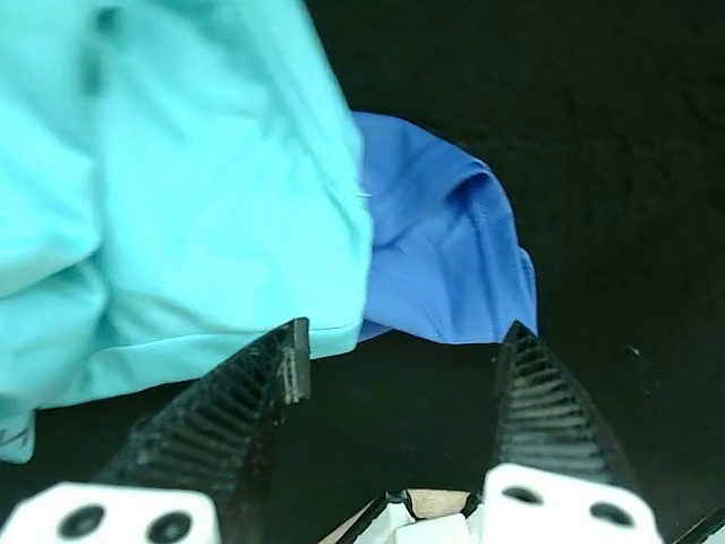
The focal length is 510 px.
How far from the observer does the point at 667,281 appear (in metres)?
0.231

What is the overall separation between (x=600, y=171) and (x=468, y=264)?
2.61 inches

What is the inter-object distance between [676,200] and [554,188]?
54 mm

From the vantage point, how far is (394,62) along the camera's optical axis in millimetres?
205

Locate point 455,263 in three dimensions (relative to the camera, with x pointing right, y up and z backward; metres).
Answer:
(0.046, 0.001, -0.225)

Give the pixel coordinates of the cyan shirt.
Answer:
(171, 204)

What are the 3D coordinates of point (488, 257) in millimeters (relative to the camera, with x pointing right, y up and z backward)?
(59, 3, -220)

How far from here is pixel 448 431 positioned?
0.859 ft

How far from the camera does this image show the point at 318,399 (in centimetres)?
25.7

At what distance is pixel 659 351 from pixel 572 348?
4.0 centimetres

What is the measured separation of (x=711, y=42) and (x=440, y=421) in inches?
7.91

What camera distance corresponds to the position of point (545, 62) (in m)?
0.203

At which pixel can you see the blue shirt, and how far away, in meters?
(442, 262), 0.226 meters

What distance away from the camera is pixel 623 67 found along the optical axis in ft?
0.670

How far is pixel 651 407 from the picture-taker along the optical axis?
0.827 feet

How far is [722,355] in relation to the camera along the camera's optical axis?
242mm
